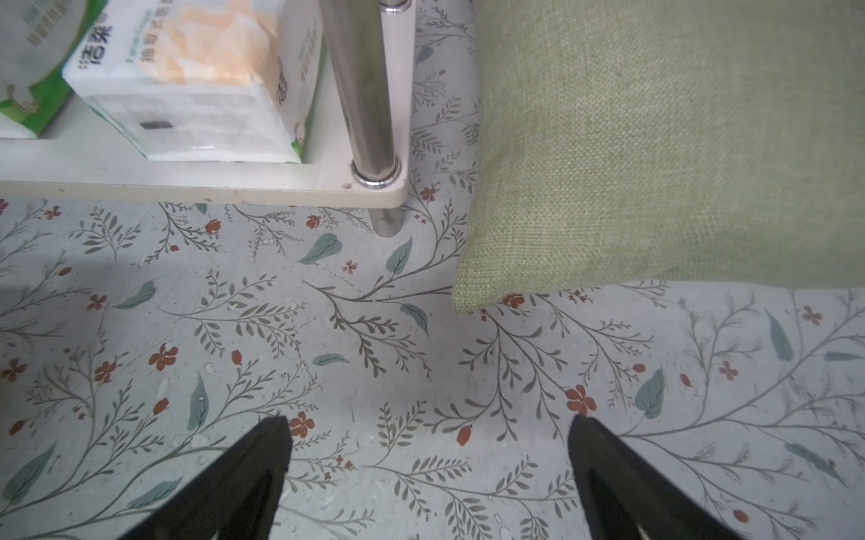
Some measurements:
Query: Compute the distance between the fingertips and the pale green fabric pillow at (674, 120). Use inches.
Result: 6.4
Query: Determine if the end effector, advanced 1.7 inches along its pointing direction, would still be short of the white tissue pack at (199, 74).
Result: Yes.
Query: Say whether I should move up or down, in my camera's view, to point at the white tissue pack at (199, 74).
Result: up
Query: Test item: indicate whether the white tissue pack at (199, 74) is located left or right of the gripper.
Result: left
